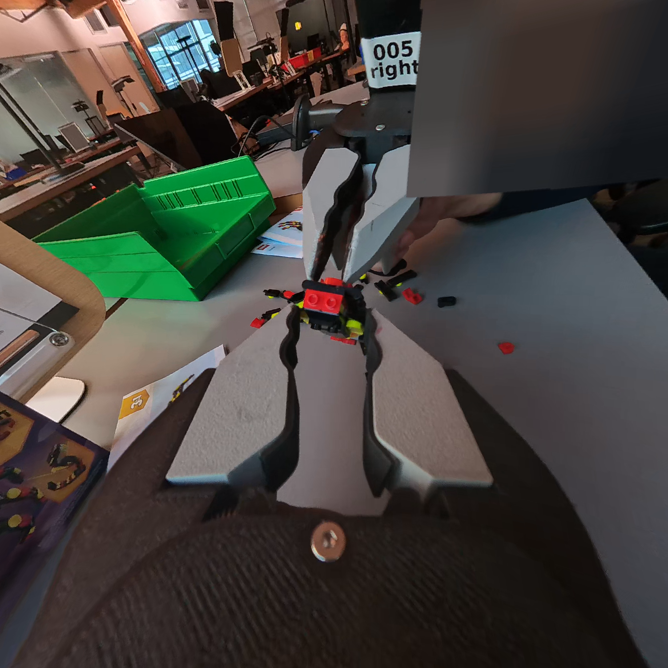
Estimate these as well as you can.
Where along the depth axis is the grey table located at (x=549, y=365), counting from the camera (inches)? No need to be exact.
7in
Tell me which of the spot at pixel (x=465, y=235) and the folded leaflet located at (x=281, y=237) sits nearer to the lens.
the spot at pixel (x=465, y=235)
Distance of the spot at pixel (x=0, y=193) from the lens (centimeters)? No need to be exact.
359cm
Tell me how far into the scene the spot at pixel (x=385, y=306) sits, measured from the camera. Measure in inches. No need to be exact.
11in
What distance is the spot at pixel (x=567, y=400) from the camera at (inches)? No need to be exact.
7in
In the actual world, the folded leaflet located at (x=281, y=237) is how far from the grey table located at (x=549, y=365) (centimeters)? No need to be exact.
35cm
